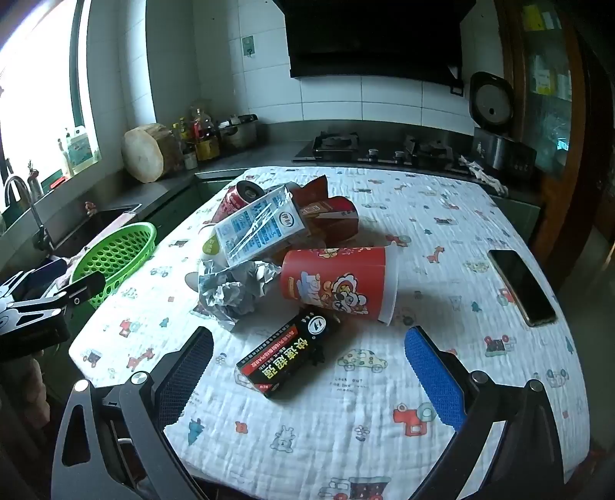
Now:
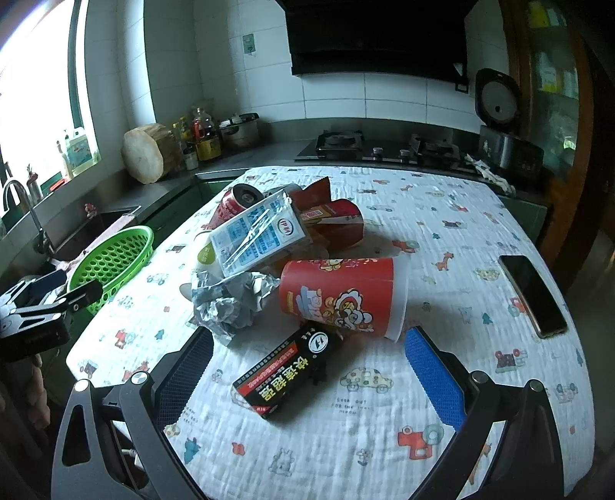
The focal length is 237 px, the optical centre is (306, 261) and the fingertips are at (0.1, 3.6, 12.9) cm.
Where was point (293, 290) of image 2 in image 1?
[294, 275]
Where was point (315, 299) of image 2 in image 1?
[314, 283]
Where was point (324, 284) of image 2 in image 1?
[322, 269]
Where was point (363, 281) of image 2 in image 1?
[358, 267]
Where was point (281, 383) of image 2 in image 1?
[282, 362]
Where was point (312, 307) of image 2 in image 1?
[311, 290]
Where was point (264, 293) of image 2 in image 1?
[266, 279]
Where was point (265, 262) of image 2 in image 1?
[267, 253]
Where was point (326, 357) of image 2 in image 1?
[324, 340]
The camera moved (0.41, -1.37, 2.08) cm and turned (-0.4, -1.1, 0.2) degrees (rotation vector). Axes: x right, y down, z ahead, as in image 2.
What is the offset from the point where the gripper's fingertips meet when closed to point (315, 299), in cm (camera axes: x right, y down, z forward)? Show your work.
Match in image 1: (314, 283)
Lens distortion: small
Corrected for the turn = (314, 283) rotated by (0.4, 1.1, -0.2) degrees = (319, 281)
Disparity in y = 281 − 299 = -18 px
Pixels from centre = 281 − 261 = 20 px
Depth = (focal length × move down − pixels from centre × move ahead) ÷ disparity = (237 × (-1.37) − 20 × 2.08) ÷ (-18) = (-324.69 − 41.6) ÷ (-18) = -366.29 ÷ (-18) = 20.3 cm
Right of the camera = (x − centre x) × depth ÷ focal length = (315 − 306) × 20.3 ÷ 237 = 0.8 cm
Down from the camera = (y − centre y) × depth ÷ focal length = (299 − 261) × 20.3 ÷ 237 = 3.3 cm
From the fingertips = (right, down, depth) − fingertips = (0.8, 3.3, 20.3) − (0.1, 3.6, 12.9) = (0.7, -0.3, 7.4) cm
Would closing now pinch that exact spot? no
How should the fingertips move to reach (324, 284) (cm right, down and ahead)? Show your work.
Match in image 1: (322, 269)
Lens distortion: small
Corrected for the turn = (322, 269) rotated by (0.4, 1.1, -0.2) degrees = (327, 267)
Disparity in y = 267 − 284 = -17 px
Pixels from centre = 267 − 261 = 6 px
Depth = (focal length × move down − pixels from centre × move ahead) ÷ disparity = (237 × (-1.37) − 6 × 2.08) ÷ (-17) = (-324.69 − 12.48) ÷ (-17) = -337.17 ÷ (-17) = 19.8 cm
Right of the camera = (x − centre x) × depth ÷ focal length = (324 − 306) × 19.8 ÷ 237 = 1.5 cm
Down from the camera = (y − centre y) × depth ÷ focal length = (284 − 261) × 19.8 ÷ 237 = 1.9 cm
From the fingertips = (right, down, depth) − fingertips = (1.5, 1.9, 19.8) − (0.1, 3.6, 12.9) = (1.4, -1.7, 6.9) cm
Would closing now pinch that exact spot? no
